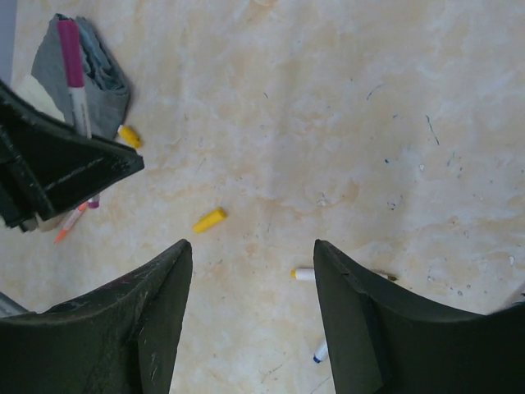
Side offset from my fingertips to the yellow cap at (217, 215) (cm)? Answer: left by 4.1
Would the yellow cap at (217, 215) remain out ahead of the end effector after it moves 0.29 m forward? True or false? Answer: False.
